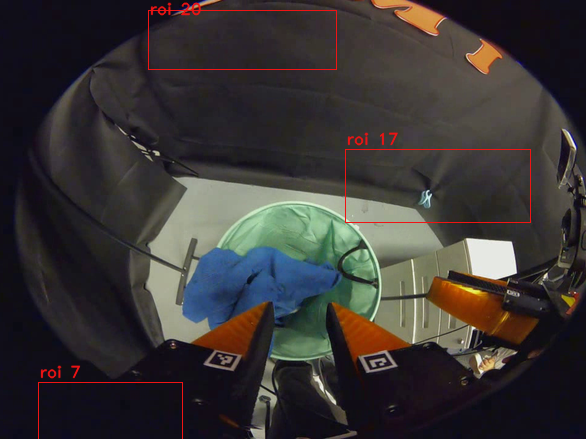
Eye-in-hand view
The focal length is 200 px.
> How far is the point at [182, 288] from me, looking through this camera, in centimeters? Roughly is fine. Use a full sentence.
The z-distance from the camera to the point at [182, 288] is 34 centimetres.
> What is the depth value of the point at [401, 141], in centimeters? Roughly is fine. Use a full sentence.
Looking through the camera, the point at [401, 141] is about 34 centimetres away.
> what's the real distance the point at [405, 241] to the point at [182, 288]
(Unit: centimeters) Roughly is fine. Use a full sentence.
The distance separating the point at [405, 241] and the point at [182, 288] is roughly 59 centimetres.
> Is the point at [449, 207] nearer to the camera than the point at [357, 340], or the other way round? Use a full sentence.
The point at [357, 340] and the point at [449, 207] differ in depth, and the closer of them is the point at [357, 340].
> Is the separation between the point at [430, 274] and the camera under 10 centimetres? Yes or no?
no
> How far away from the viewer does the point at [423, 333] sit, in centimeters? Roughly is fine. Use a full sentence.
The distance from the camera to the point at [423, 333] is 20 centimetres.
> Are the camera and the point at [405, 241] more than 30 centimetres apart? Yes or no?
yes
